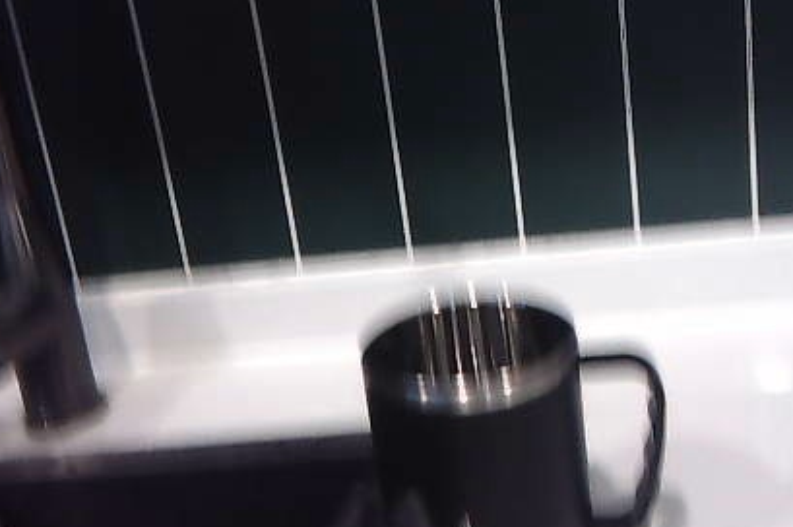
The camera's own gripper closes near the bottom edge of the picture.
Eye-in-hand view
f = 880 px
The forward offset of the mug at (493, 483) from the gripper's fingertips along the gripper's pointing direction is 15cm.
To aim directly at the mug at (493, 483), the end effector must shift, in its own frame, down.
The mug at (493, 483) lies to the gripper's right.
